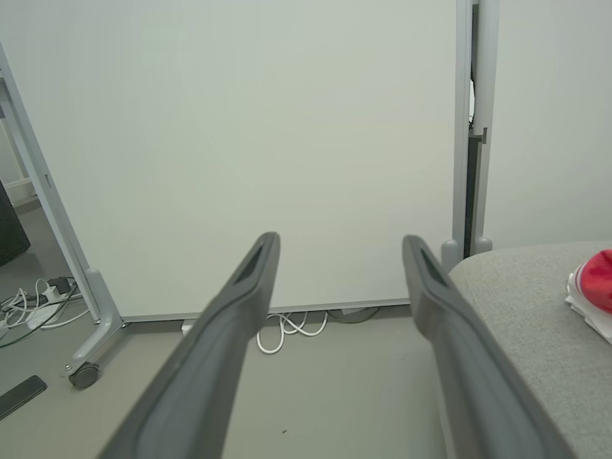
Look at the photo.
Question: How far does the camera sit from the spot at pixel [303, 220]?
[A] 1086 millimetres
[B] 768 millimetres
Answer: [B] 768 millimetres

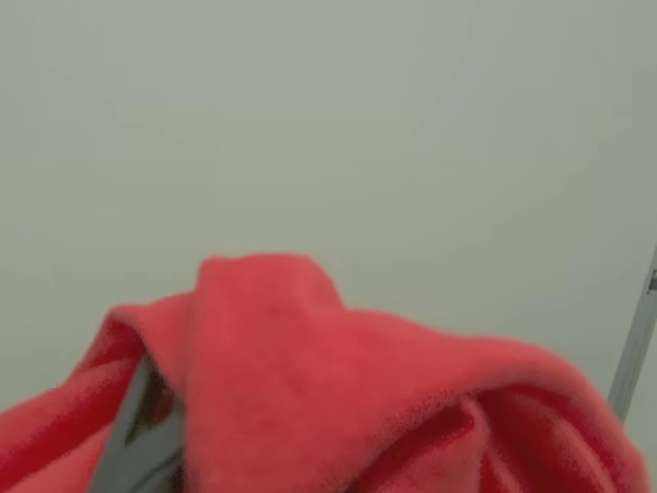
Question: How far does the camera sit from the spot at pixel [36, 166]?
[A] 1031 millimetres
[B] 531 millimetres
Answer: [B] 531 millimetres

